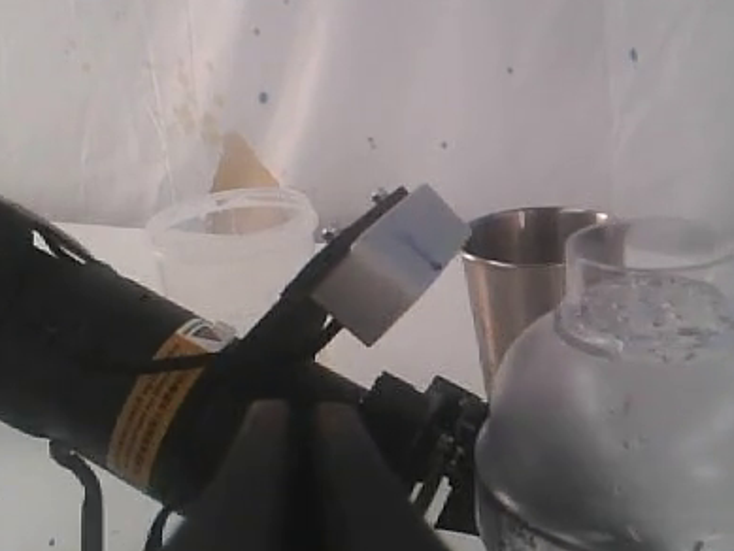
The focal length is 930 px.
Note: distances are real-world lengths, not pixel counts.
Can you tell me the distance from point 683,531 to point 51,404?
0.181m

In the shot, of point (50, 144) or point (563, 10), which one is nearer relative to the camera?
point (563, 10)

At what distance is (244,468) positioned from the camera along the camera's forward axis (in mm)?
97

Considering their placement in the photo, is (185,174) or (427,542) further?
(185,174)

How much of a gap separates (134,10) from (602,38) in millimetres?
479

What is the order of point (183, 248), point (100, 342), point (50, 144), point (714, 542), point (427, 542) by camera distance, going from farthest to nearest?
point (50, 144) → point (183, 248) → point (100, 342) → point (714, 542) → point (427, 542)

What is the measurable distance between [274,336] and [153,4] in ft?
2.451

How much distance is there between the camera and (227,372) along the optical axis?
10.84 inches

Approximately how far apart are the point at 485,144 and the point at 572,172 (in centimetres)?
7.8

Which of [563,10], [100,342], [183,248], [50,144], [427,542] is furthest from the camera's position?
[50,144]

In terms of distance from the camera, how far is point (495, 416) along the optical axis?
0.250m

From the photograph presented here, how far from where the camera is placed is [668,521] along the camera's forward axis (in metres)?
0.214

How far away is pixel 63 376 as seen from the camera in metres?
0.281

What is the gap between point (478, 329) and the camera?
50.6cm

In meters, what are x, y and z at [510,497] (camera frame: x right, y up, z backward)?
(0.035, -0.055, -0.237)

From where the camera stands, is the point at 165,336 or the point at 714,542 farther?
the point at 165,336

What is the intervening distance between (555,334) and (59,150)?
3.138 ft

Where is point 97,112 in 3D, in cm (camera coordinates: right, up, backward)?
(-30.6, 18.5, -103.3)

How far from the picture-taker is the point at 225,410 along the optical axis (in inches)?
10.71

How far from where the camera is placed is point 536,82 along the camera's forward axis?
30.74 inches

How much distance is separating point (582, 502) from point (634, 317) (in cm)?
4.5

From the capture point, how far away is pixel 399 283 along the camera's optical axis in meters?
0.272

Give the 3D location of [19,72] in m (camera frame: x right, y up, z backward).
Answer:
(-0.406, 0.237, -1.058)
